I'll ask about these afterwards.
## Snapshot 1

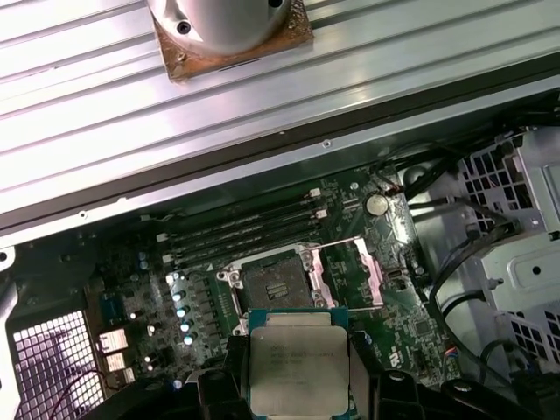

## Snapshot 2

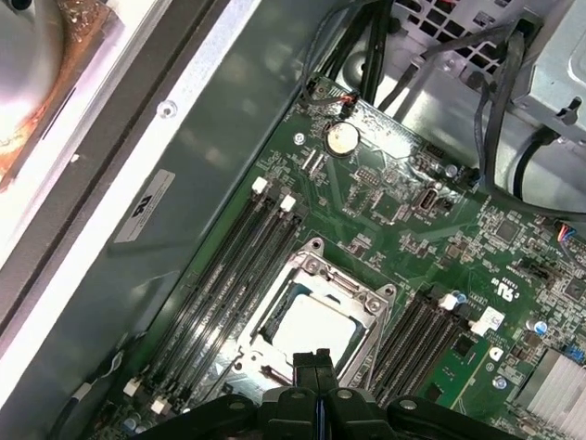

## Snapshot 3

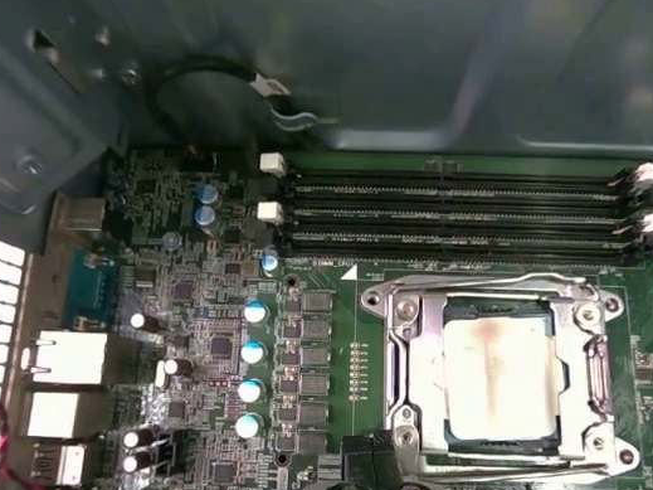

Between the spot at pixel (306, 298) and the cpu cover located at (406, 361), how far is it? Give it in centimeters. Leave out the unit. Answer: 4.4
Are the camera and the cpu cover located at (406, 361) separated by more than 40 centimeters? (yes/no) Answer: no
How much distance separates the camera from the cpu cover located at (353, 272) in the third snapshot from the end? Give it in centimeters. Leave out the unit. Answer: 32.9
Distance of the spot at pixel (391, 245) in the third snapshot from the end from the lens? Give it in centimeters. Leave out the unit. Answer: 33.0
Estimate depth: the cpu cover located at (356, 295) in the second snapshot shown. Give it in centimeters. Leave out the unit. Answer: 23.4
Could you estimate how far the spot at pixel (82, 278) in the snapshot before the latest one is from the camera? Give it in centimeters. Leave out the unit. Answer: 9.0
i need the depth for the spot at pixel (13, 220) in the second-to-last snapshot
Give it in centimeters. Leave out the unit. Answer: 26.4
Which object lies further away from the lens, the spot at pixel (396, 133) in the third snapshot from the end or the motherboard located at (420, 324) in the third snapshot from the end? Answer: motherboard located at (420, 324) in the third snapshot from the end
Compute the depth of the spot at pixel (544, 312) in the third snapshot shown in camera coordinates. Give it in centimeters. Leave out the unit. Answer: 18.7
